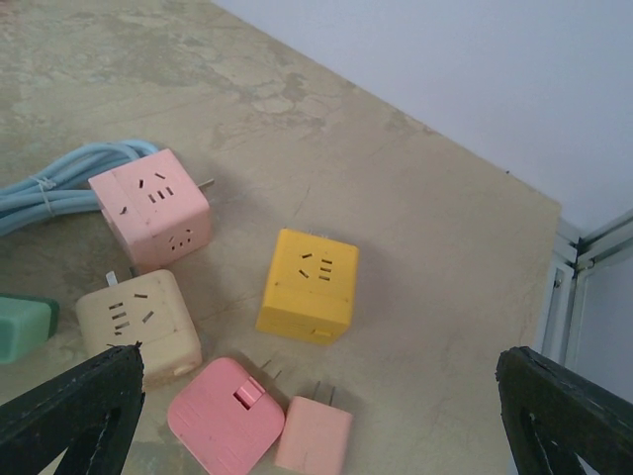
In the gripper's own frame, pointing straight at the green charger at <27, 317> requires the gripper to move down.
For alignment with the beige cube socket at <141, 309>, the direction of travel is left.
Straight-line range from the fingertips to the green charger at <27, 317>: 20.5 cm.
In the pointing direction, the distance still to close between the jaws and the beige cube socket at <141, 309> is 11.1 cm.
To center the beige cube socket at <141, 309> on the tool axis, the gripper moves 10.4 cm left and 6.6 cm down.
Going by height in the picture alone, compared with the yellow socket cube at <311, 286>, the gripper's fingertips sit lower.
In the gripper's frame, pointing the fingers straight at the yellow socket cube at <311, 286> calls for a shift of 0.6 cm left and 7.0 cm down.
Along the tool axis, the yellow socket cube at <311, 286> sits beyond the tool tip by 14.3 cm.
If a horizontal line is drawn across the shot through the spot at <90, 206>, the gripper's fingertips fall below it.
